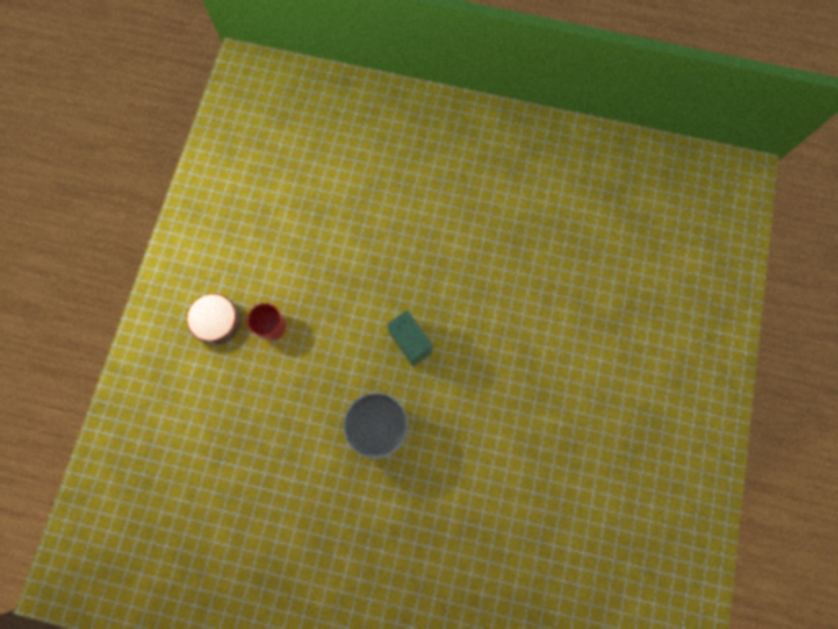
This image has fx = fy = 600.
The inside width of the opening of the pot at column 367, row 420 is 9.8 centimetres.
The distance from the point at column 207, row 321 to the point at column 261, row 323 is 8.9 centimetres.
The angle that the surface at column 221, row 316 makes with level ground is 0 degrees.
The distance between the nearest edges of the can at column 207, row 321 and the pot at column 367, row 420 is 24.5 centimetres.
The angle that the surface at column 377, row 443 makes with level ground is 0 degrees.
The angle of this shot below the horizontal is 76 degrees.
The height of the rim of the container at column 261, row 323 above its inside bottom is 5.2 centimetres.
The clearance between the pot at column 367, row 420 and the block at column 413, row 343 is 6.6 centimetres.
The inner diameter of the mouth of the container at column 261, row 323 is 5.3 centimetres.
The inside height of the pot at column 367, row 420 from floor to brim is 6.2 centimetres.
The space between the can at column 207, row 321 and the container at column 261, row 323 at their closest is 2.5 centimetres.
